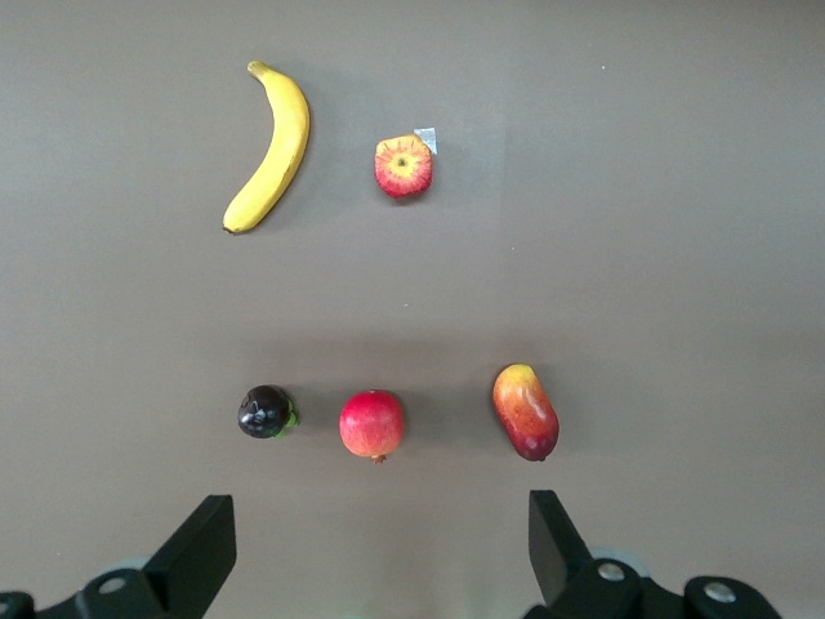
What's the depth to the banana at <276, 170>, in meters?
The camera is 0.557 meters from the banana at <276, 170>.
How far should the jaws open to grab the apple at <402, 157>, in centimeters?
Roughly 6.0 centimeters.
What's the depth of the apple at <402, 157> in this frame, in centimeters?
It's roughly 53.9 centimeters from the lens.
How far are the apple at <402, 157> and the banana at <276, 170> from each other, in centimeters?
Looks like 14.3 centimeters.
